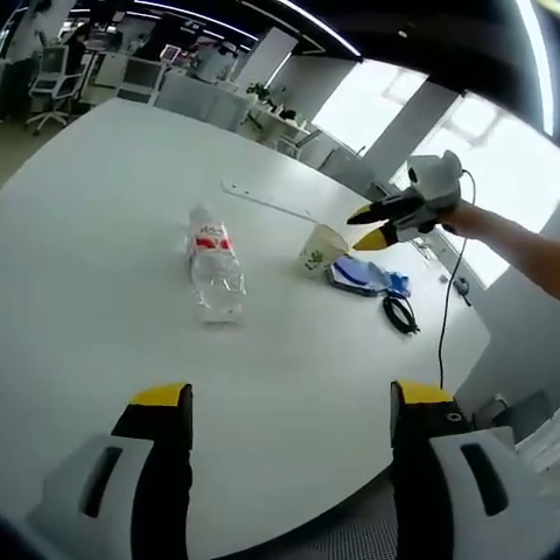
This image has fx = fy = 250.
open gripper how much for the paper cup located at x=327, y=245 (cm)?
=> 5.7
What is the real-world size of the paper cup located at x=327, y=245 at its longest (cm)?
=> 9.6
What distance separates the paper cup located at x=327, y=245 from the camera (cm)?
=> 41.1
